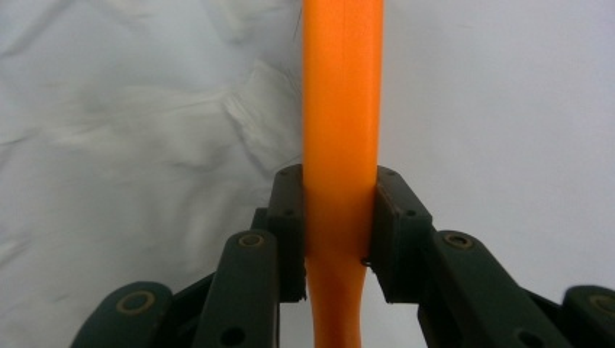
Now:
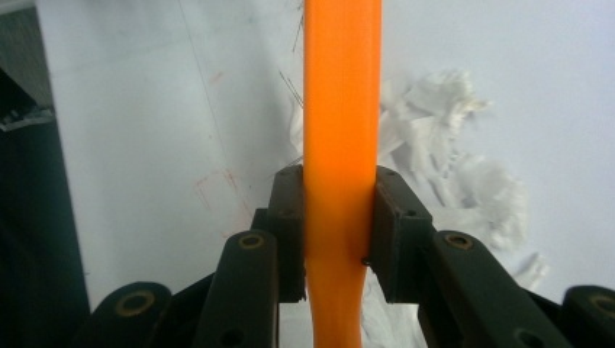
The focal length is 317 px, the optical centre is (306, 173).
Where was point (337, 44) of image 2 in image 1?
moved
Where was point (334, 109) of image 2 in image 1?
moved
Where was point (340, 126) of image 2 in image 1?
moved
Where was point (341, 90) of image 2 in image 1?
moved
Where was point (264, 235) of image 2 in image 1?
on the gripper
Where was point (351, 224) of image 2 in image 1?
moved
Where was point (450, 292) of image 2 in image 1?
on the gripper
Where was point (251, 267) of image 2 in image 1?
on the gripper
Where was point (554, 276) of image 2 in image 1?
hidden
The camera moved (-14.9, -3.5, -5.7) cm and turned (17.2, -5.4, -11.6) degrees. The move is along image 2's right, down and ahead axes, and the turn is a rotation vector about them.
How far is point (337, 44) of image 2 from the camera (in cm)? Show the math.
Match in image 1: it moved, so can't triangulate
Depth by eye ≈ 8.4 cm
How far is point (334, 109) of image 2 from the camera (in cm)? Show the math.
Match in image 1: it moved, so can't triangulate
Depth by eye ≈ 8.7 cm
